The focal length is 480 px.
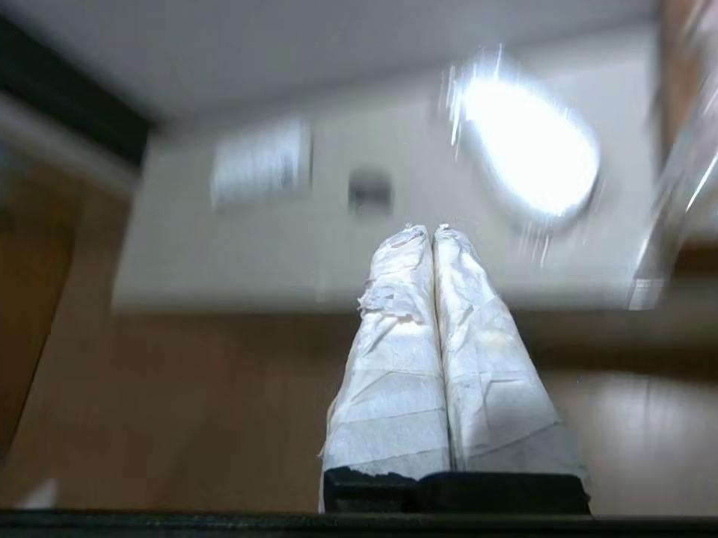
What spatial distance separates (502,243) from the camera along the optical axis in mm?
617

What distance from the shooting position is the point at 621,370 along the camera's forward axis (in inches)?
40.22

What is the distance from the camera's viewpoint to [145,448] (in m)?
1.671

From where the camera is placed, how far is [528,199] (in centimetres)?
60.7

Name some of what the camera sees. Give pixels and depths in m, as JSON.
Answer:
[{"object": "slippers", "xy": [528, 150], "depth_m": 0.629}]

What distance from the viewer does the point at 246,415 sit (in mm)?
1493

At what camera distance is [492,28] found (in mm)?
652

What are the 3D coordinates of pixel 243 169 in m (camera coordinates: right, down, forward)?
(-0.195, -0.171, 0.840)

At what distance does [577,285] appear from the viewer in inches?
21.91

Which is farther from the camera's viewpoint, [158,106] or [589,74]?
[158,106]

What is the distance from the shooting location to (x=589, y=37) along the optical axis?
25.09 inches

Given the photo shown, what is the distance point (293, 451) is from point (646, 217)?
1139 mm

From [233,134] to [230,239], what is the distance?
22.2 centimetres

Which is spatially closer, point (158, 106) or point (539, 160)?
point (539, 160)

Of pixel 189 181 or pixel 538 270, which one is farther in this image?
pixel 189 181

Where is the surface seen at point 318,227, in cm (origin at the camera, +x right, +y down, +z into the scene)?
(-6.3, -6.6, 77.5)

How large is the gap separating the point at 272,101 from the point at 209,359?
1.011 m

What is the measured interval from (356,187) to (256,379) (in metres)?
0.941
